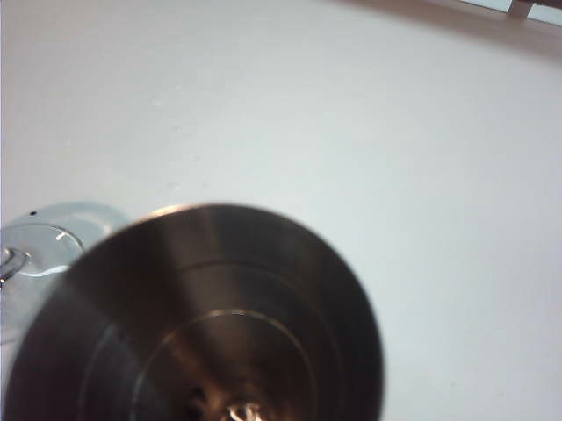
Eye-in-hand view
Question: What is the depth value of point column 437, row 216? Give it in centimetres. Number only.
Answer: 25.5

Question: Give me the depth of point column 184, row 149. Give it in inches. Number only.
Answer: 11.4

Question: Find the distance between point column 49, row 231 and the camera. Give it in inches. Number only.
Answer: 9.1

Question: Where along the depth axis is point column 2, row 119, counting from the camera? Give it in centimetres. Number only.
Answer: 30.5

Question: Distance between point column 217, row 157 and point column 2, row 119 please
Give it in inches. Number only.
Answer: 6.8

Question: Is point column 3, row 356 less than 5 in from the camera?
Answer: no

